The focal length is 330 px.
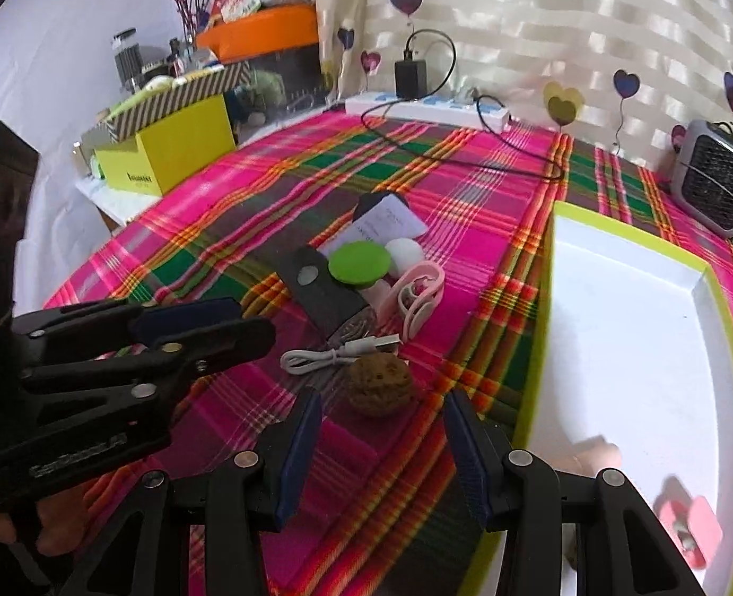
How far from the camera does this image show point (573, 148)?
360 mm

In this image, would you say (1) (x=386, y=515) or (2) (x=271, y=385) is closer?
(1) (x=386, y=515)

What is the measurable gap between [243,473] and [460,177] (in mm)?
298

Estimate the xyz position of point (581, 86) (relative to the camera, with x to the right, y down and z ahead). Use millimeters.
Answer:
(307, -316, 325)

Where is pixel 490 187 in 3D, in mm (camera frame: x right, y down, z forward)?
(114, -104, 276)

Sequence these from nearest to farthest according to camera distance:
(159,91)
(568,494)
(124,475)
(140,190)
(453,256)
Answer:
(568,494) < (124,475) < (453,256) < (159,91) < (140,190)

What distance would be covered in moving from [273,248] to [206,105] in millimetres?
296

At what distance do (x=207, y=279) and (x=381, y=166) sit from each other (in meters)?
0.203

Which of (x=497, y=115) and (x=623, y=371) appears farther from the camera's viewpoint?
(x=497, y=115)

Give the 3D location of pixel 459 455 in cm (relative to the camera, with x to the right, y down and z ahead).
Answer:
(2.8, 4.8, 9.0)

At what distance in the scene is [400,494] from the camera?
0.386ft

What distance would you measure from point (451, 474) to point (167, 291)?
228 mm

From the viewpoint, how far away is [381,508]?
11.4cm

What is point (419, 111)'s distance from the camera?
16.58 inches

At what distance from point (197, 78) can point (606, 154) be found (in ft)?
1.925

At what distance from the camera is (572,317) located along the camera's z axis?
16.7cm

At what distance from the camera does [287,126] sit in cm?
47.2

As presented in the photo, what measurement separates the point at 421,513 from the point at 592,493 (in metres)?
0.074

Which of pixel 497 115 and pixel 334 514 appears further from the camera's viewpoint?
pixel 497 115

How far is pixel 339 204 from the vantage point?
0.887ft

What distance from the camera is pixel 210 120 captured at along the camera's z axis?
36.9 cm

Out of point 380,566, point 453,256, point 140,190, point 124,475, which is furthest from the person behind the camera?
point 140,190

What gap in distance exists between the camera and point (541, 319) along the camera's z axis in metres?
0.148
